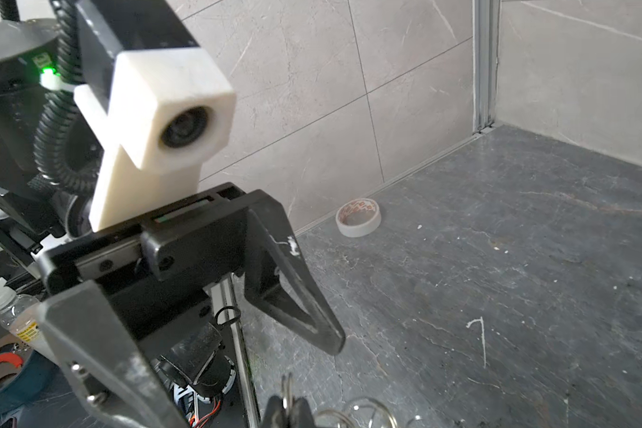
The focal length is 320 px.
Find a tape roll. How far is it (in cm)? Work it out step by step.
Pixel: (358, 217)
Edges: (337, 225), (379, 211)
Size in pixels = √((379 - 337)² + (225 - 211)²) = 44 px
Actual size ≈ 9.3 cm
Distance from the camera = focal length · actual size / size in pixels = 320 · 9.3 / 44 = 67.6 cm
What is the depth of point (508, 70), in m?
0.695
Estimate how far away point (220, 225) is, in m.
0.158
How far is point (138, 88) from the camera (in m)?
0.088
